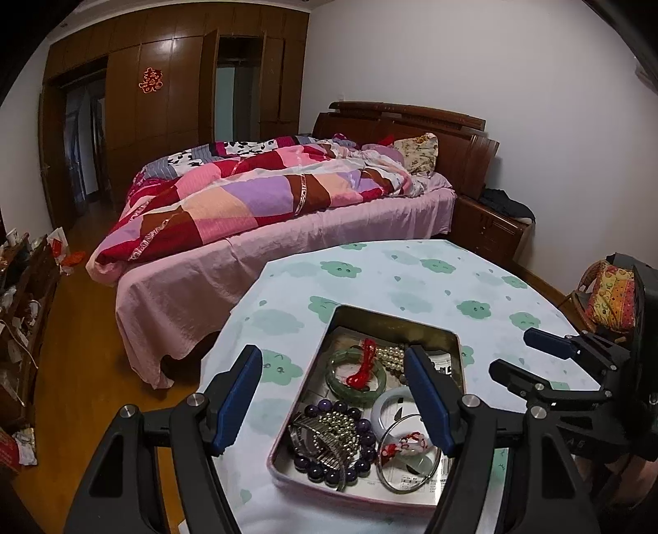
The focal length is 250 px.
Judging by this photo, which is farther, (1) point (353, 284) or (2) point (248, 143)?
(2) point (248, 143)

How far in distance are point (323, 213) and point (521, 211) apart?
4.549ft

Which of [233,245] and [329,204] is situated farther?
[329,204]

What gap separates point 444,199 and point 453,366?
1.482m

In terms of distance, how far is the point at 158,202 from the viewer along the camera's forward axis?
2.755ft

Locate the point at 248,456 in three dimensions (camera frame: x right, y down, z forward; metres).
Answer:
(-0.071, 0.148, 0.171)

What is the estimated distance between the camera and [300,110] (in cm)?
299.0

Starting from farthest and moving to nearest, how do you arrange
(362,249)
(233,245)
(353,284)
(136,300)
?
(233,245)
(136,300)
(362,249)
(353,284)

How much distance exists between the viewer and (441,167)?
1629 mm

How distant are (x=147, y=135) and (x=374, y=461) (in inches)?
131.13

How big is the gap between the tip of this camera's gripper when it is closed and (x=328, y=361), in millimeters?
131

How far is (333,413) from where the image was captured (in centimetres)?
20.7

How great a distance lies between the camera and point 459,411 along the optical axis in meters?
0.071

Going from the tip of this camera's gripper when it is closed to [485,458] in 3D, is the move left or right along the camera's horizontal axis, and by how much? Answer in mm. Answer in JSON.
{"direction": "right", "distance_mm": 43}

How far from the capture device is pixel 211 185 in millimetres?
876

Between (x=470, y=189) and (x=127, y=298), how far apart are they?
6.521ft

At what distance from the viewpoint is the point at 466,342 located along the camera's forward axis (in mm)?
311

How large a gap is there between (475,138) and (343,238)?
1340 millimetres

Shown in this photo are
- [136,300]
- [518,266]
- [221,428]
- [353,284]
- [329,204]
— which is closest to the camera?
[221,428]

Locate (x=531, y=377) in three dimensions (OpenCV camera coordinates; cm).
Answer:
(13.7, 6.5, 12.4)

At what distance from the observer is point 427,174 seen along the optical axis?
5.052 ft

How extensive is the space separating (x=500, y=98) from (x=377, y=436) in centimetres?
218.5

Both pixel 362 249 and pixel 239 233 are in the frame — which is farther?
pixel 239 233

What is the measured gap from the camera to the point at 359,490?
154mm

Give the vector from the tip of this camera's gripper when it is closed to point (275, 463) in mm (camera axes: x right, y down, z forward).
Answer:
(-45, 110, 32)

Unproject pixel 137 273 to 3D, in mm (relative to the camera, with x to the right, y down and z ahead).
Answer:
(-585, -30, 597)

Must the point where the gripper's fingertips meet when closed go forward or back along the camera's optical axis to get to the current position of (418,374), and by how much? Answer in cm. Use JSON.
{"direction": "back", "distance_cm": 3.2}
